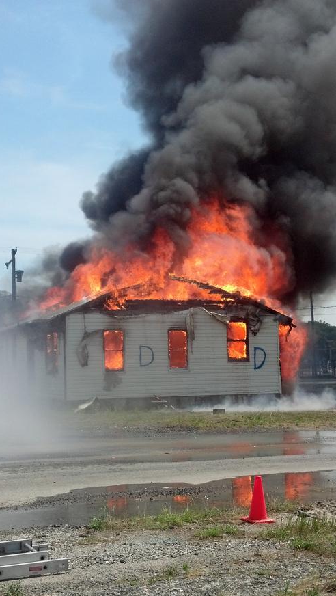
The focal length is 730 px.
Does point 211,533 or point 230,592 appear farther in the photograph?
point 211,533

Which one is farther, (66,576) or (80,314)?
(80,314)

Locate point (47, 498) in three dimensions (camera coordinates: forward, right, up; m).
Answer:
(8.81, -1.47, -2.44)

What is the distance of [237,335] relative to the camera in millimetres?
26565

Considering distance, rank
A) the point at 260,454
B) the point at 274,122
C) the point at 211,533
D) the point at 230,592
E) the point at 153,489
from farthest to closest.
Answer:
1. the point at 274,122
2. the point at 260,454
3. the point at 153,489
4. the point at 211,533
5. the point at 230,592

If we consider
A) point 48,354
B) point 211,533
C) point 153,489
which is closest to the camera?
point 211,533

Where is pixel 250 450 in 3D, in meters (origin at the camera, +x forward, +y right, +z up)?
(13.41, 1.51, -2.80)

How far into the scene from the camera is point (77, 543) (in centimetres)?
634

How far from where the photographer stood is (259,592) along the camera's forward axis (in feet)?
16.2

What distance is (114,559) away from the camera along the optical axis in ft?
18.9

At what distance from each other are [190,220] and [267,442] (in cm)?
1577

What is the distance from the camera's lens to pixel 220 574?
5357 millimetres

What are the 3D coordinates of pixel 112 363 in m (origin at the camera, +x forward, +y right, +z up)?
(24.83, -1.90, -2.23)

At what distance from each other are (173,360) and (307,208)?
30.6 feet

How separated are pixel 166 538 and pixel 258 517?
1.12 metres

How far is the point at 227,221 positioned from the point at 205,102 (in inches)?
248

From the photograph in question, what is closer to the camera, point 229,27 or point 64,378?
point 64,378

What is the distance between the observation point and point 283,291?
98.9 feet

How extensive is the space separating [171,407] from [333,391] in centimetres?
1205

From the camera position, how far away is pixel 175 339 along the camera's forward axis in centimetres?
2595

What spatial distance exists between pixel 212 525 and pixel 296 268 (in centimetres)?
2542

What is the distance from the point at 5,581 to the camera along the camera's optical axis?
16.8 ft

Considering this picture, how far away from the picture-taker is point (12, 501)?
8.68 metres
